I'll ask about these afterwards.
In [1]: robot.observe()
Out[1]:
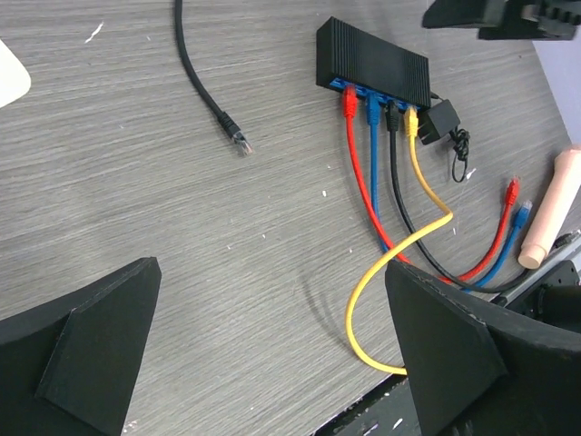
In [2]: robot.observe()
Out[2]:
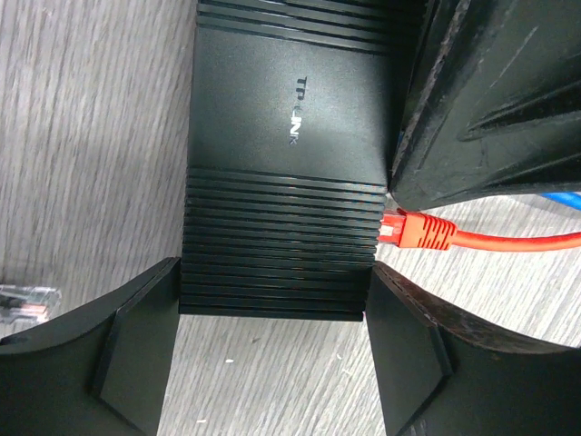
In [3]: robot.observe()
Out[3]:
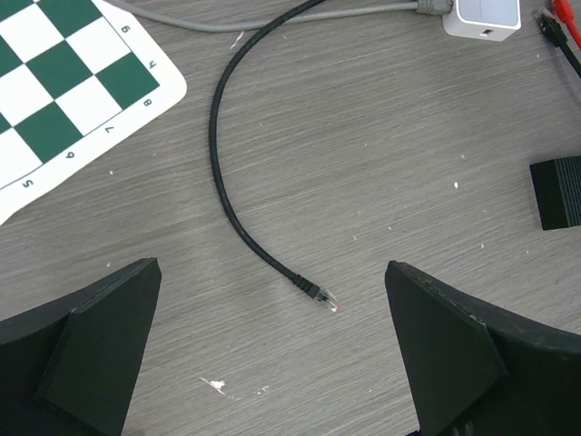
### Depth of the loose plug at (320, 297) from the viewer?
around 33.2 cm

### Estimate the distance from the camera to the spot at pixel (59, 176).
around 29.8 cm

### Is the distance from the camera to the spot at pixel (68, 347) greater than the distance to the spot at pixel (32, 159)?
no

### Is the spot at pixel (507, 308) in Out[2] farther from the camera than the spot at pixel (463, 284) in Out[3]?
no

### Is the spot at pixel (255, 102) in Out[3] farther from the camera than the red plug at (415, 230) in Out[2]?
yes

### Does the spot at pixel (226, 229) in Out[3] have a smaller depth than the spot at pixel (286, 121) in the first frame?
yes

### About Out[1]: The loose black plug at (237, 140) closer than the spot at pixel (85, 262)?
no

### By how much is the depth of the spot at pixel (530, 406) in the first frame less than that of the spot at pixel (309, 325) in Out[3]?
26.2 cm

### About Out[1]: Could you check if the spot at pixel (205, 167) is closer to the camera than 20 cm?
no

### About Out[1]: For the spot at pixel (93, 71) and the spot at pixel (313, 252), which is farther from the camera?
the spot at pixel (313, 252)

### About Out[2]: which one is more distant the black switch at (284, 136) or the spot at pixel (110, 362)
the black switch at (284, 136)

